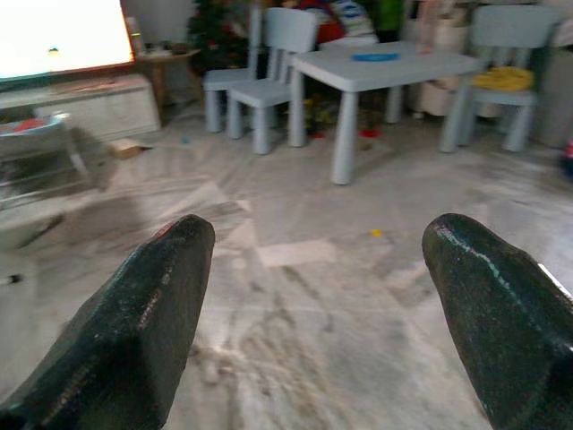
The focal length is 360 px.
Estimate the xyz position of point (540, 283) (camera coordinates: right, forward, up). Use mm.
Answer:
(46, 65, -13)

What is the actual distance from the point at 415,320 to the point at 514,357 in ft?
3.492

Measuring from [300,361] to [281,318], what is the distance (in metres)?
0.141

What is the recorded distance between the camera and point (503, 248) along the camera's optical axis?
76mm

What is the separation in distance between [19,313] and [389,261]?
113.1 centimetres

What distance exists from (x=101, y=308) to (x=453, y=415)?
3.215ft

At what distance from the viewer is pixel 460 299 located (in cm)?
8.2

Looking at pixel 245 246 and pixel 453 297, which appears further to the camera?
pixel 245 246

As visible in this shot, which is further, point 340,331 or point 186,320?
point 340,331

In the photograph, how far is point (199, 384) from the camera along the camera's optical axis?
0.892 metres

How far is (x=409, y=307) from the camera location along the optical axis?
3.517 feet

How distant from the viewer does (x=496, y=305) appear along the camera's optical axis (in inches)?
2.75

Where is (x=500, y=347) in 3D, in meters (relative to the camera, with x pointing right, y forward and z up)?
(0.040, 0.068, -0.026)

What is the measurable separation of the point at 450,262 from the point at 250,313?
1019mm

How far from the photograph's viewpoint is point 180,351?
0.076 m

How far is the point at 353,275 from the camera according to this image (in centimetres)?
117.6

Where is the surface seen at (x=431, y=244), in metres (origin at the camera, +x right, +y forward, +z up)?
(0.039, 0.100, -0.009)

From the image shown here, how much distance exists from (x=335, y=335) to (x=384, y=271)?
0.304 metres

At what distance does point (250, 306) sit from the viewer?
3.529 feet

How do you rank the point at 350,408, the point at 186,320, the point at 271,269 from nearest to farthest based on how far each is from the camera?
the point at 186,320, the point at 350,408, the point at 271,269

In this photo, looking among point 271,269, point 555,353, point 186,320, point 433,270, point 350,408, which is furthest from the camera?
point 271,269

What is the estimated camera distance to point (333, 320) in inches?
40.82
